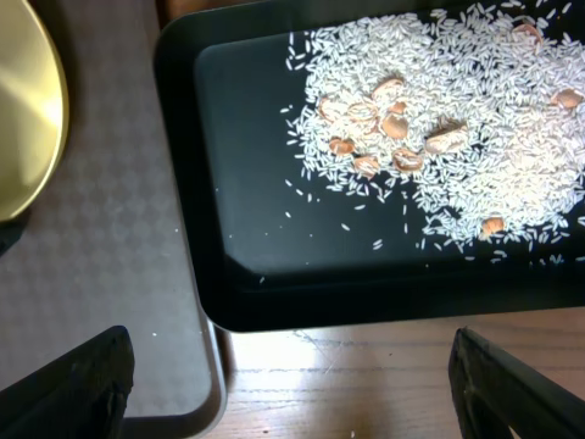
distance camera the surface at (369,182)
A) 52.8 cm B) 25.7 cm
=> B
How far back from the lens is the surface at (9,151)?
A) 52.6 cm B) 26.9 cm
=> B
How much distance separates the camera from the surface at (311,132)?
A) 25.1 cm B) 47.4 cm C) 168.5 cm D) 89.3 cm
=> A
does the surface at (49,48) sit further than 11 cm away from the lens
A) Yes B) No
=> A
